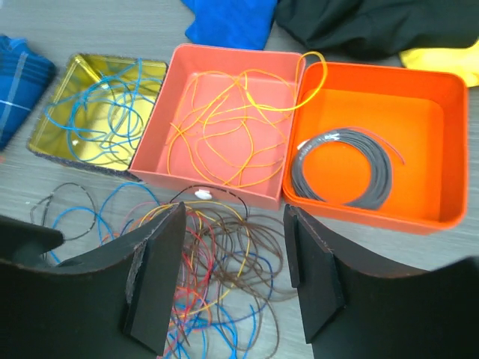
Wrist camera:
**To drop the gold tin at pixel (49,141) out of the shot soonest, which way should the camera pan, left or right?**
Right

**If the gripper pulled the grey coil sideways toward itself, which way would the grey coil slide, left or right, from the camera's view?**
Left

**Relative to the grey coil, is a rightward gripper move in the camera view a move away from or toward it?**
Toward

